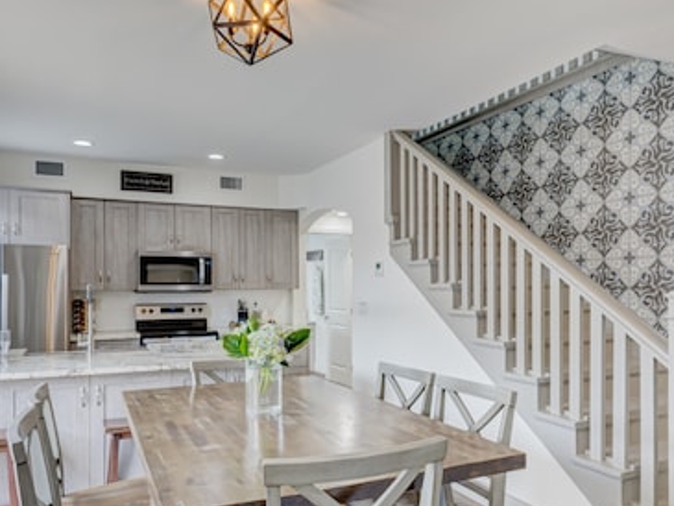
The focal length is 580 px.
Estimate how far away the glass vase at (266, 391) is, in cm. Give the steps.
Edges: (264, 362), (264, 415)
Physical size ≈ 20.7 cm
Apparent size = 415 - 362 = 53 px
Depth = focal length × physical size / apparent size = 580 × 20.7 / 53 = 226.5 cm
